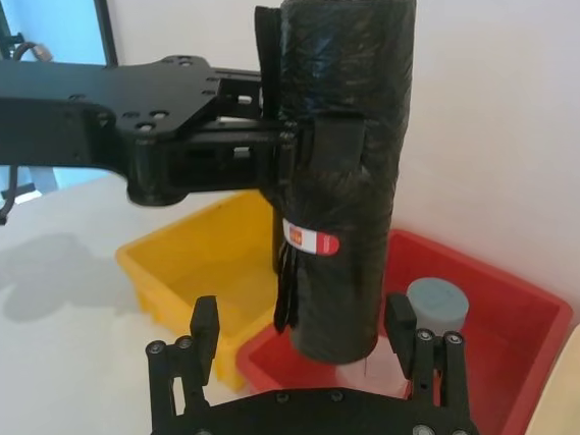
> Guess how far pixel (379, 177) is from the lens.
It's 163mm away.
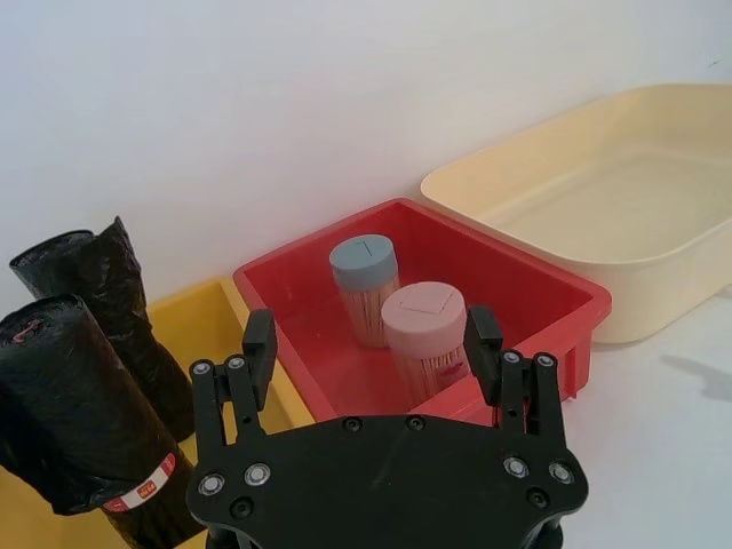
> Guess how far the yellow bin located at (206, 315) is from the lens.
It's 400mm away.
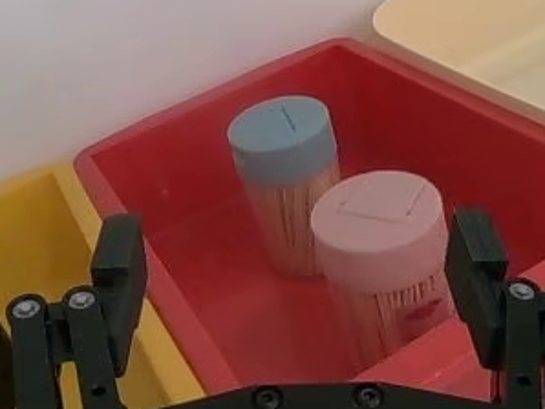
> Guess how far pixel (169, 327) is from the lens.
It's 290mm away.
